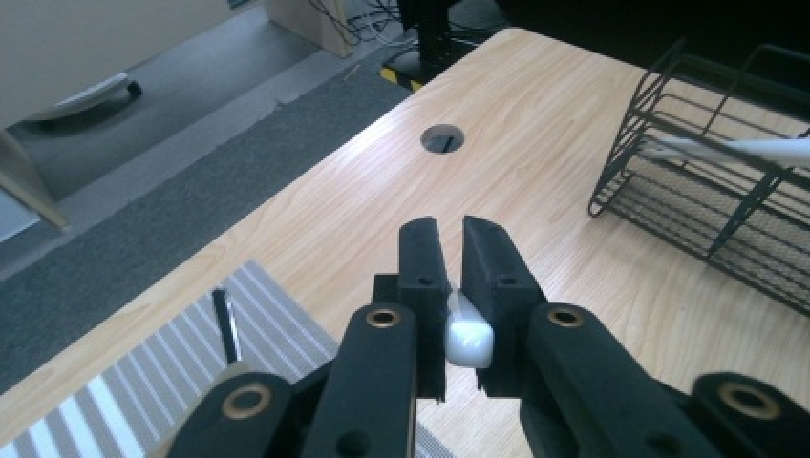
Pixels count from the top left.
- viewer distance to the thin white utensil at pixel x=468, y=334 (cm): 7.8
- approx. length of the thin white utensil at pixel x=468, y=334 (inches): 0.5
